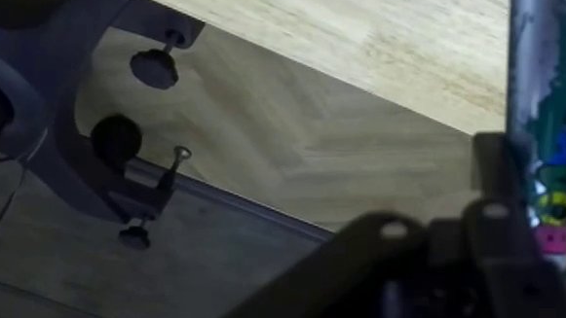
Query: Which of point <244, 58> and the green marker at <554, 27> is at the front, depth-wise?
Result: The green marker at <554, 27>.
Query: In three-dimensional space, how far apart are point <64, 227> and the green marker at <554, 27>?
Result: 2.56 m.
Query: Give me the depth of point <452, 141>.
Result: 1.57 m.
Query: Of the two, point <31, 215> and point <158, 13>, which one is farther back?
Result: Point <31, 215>.
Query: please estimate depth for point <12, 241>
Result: 2.84 m.
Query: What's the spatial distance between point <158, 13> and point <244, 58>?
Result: 0.38 m.
